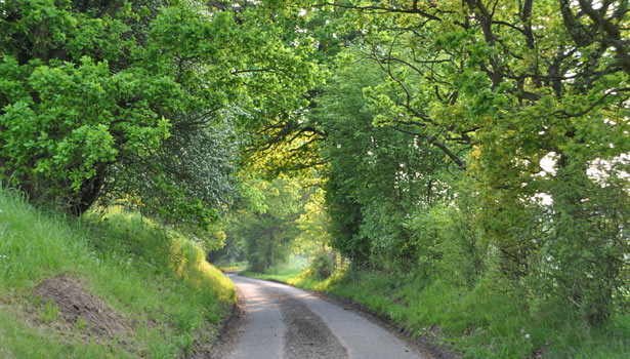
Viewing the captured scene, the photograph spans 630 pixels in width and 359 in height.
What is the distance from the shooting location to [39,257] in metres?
6.20

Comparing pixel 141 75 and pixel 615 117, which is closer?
pixel 615 117

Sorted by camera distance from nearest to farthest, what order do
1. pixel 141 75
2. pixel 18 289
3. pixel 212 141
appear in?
pixel 18 289 → pixel 141 75 → pixel 212 141

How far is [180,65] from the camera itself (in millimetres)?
9383

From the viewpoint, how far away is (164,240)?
45.0 feet

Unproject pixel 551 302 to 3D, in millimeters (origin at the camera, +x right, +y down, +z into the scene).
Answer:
(4008, 2074, 6949)

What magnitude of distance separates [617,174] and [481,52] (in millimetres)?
2627

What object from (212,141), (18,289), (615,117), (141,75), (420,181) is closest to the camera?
(18,289)

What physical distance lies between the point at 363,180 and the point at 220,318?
7.90m

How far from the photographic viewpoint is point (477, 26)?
8.27 meters

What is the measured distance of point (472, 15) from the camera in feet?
23.7

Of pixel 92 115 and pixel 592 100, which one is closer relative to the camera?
pixel 592 100

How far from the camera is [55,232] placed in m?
7.17

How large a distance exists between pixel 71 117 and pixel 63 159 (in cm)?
84

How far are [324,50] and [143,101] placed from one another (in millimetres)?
11502

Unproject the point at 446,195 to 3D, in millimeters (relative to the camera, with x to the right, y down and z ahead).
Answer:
(4532, 549, 14180)

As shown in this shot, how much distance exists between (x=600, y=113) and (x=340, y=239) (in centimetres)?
1616

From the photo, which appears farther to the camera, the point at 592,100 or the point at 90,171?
the point at 90,171

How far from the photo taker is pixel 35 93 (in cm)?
833

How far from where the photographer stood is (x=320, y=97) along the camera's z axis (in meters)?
18.5

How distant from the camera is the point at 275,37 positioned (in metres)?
11.4

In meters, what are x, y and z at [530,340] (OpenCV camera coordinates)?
(3.64, 2.71, 6.94)

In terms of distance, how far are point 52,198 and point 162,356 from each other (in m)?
4.70
